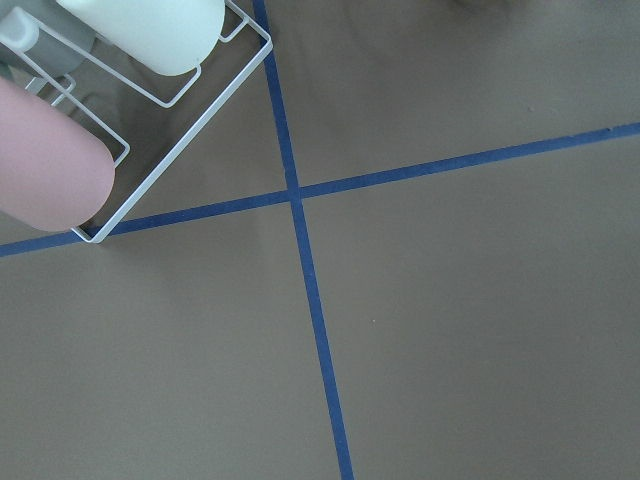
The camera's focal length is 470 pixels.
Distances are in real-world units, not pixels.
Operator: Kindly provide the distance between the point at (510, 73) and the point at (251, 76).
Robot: Just about 9 inches.
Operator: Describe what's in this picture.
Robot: A white wire rack holding a pink cup, a white cup and a greyish one sits at the top left of a grey-brown surface marked with crossing blue lines.
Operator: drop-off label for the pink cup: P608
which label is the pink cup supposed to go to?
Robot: P608
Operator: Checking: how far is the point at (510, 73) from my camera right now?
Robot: It's about 15 inches away.
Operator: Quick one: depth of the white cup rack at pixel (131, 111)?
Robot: 16 inches.
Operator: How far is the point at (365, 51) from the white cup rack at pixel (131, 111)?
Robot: It comes to 8 inches.
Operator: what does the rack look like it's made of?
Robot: It looks like white-coated metal wire.
